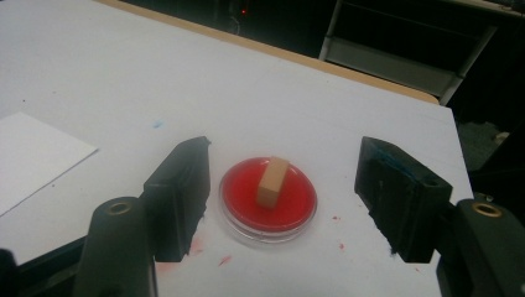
- wondering how long the small tan wooden block located at (273, 181) is
A) 6.5 cm B) 3.9 cm
- B
- For a 4 cm opening, is the small tan wooden block located at (273, 181) narrow enough?
A) Yes B) No
- A
